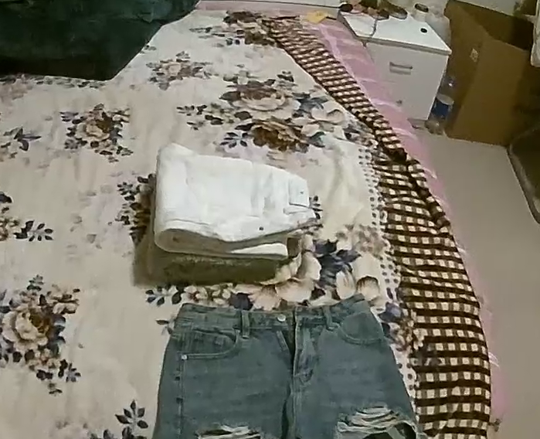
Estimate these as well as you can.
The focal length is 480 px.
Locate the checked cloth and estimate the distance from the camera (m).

(x=438, y=297), 0.971 metres

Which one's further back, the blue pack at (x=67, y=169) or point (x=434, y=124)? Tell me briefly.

This image doesn't seem to have a blue pack in it.

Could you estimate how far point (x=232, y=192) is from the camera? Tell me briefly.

The camera is 0.940 metres from point (x=232, y=192).

